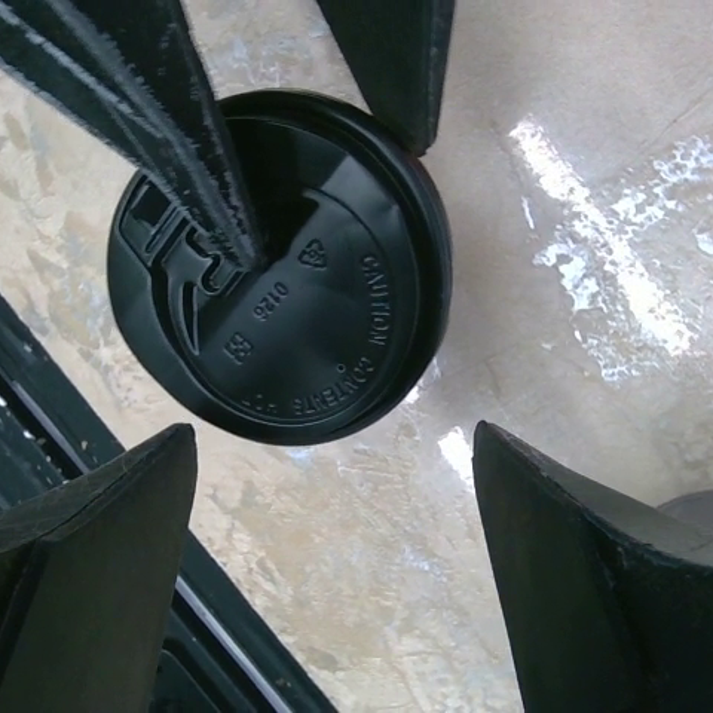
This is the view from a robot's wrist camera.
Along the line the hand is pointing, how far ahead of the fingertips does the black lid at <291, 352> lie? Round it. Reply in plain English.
In the pointing direction, the distance still to close between the jaws and the black lid at <291, 352> is 1cm.

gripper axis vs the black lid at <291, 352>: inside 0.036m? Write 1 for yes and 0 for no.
1

